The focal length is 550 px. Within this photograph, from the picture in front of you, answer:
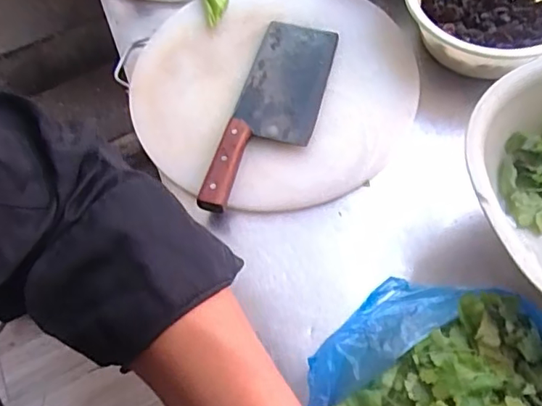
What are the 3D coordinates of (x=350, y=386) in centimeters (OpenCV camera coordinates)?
(6.8, 15.5, 47.1)

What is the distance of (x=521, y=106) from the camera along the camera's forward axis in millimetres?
514

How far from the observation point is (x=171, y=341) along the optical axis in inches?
11.91

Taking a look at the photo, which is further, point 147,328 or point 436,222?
point 436,222

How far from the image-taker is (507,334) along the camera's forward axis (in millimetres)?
474

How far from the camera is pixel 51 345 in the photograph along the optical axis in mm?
1419

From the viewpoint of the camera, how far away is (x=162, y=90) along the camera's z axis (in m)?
0.71

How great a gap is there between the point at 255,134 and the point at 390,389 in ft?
1.09

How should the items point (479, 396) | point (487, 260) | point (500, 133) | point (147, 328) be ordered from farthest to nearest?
1. point (487, 260)
2. point (500, 133)
3. point (479, 396)
4. point (147, 328)

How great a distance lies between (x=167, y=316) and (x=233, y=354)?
0.143 ft

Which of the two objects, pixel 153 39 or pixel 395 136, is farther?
pixel 153 39

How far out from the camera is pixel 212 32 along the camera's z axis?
0.74 meters

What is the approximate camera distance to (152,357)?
12.20 inches

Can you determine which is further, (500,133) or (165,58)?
(165,58)

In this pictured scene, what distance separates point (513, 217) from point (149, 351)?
387 millimetres

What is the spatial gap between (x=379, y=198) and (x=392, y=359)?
0.716 feet

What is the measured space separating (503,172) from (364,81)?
237mm

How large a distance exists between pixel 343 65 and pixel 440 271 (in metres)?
0.29

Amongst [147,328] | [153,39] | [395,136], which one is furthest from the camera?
[153,39]

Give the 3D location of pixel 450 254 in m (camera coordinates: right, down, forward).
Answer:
(0.200, 0.056, 0.606)

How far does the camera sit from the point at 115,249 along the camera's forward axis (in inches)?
12.28

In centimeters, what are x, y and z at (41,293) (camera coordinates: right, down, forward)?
(-13.0, 5.1, 31.6)

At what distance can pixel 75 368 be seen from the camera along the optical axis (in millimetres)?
1410
